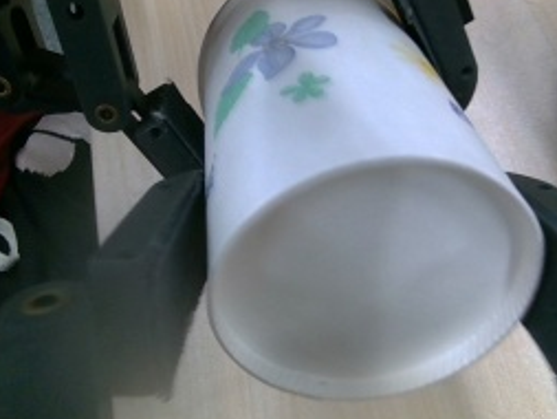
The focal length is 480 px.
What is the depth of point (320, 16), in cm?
8.8
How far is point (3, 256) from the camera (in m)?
0.230
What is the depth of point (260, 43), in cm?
8.8
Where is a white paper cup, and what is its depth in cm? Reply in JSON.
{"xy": [375, 237], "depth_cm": 6.2}
